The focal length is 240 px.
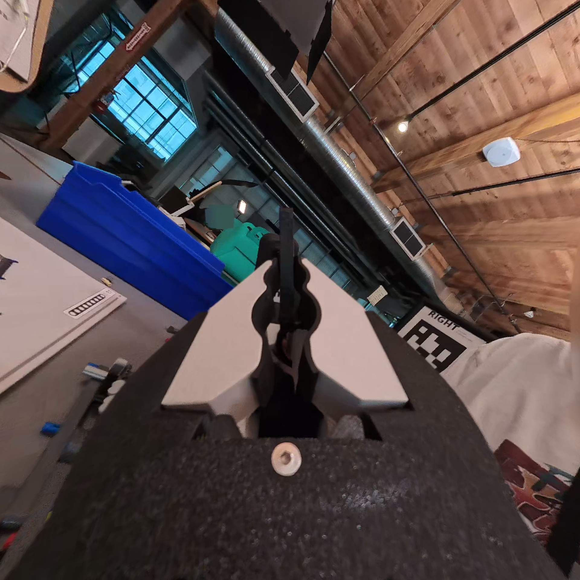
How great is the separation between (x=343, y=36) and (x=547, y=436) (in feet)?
12.916

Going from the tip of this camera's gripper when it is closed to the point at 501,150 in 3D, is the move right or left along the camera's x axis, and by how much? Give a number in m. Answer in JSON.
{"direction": "right", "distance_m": 1.839}

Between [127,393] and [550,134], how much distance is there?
2.974m

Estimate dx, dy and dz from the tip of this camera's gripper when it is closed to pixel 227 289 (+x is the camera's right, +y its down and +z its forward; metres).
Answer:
(-0.112, 0.014, 0.280)

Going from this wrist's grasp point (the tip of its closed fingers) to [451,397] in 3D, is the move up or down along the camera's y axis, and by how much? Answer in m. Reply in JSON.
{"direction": "down", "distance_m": 0.043}

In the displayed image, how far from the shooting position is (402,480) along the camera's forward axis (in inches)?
1.84

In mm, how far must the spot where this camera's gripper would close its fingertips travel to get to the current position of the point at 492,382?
365

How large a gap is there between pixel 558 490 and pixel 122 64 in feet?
16.257

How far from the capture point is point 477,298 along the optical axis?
15.366ft

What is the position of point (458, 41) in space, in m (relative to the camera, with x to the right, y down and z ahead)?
(1.449, -2.137, 2.090)

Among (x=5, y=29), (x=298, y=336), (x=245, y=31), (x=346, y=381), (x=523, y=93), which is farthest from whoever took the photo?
(x=523, y=93)

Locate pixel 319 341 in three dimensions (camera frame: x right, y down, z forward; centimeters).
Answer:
(1.0, 1.7, 8.3)

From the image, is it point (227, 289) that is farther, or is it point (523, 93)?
point (523, 93)

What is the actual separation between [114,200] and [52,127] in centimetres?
444.5

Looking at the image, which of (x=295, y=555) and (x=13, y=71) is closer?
(x=295, y=555)

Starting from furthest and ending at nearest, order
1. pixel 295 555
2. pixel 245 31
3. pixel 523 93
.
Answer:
pixel 523 93
pixel 245 31
pixel 295 555

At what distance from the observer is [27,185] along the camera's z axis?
1.335 ft

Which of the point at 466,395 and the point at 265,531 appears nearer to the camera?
the point at 265,531

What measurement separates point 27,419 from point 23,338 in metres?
0.070

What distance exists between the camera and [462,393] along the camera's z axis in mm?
357

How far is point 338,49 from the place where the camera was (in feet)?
9.562

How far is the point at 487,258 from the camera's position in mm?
3926

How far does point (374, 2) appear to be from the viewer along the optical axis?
2.285 m

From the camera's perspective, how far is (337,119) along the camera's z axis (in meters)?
3.284

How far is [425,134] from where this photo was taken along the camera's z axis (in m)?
3.066

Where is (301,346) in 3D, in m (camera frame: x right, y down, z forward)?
(0.008, 0.040, 0.173)

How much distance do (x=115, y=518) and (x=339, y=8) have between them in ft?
12.931
